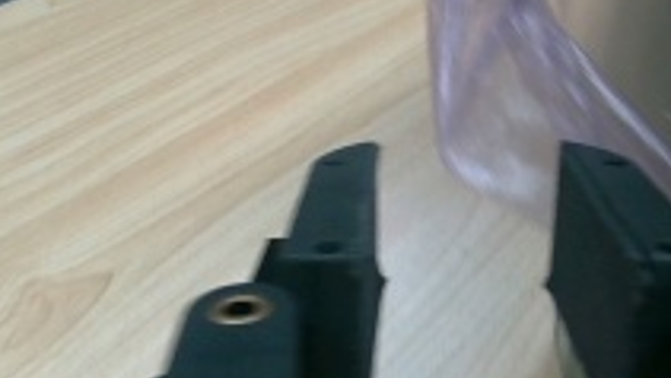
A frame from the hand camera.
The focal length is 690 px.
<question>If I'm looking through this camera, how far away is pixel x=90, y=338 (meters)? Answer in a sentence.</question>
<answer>That's 0.229 meters.</answer>
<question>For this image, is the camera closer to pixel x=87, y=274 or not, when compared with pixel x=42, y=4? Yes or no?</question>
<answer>yes</answer>
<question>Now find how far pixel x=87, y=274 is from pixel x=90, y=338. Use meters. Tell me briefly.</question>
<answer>About 0.026 meters apart.</answer>
